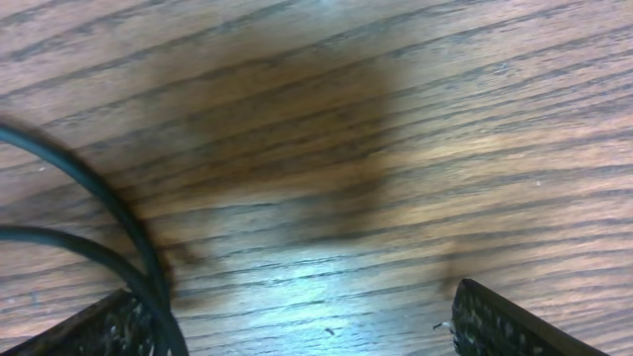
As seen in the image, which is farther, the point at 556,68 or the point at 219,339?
the point at 219,339

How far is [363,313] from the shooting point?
10.4cm

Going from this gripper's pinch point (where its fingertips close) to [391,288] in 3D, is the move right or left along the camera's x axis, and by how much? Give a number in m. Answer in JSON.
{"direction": "right", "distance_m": 0.025}

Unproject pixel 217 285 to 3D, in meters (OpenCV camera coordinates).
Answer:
(-0.030, 0.033, 0.098)

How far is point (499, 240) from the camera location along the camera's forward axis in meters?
0.099

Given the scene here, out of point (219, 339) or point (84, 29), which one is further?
point (219, 339)

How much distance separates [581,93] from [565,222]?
39mm

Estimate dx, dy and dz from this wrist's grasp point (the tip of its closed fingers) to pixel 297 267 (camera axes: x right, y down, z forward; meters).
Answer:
(-0.005, -0.007, 0.003)

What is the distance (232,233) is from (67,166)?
46mm

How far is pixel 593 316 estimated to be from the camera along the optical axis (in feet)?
0.362

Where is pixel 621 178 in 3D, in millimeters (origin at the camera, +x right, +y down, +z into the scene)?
(91, 1, 94)

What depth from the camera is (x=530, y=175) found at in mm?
92

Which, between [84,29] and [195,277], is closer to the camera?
[84,29]

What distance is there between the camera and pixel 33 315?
97 millimetres

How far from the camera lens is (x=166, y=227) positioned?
91mm

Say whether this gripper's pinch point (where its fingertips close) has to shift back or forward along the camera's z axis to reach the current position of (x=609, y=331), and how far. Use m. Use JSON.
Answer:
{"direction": "forward", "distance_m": 0.018}

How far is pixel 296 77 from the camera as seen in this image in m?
0.080

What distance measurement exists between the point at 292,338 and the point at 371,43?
9.3 centimetres

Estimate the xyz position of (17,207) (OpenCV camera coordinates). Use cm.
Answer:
(-8.0, 0.8, 8.6)

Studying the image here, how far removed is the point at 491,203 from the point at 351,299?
0.169ft

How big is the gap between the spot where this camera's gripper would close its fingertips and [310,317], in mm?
14

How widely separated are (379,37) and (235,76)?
36mm

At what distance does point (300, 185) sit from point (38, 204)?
0.234 feet

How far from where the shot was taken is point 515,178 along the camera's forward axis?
0.302 ft

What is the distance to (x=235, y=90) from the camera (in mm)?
80
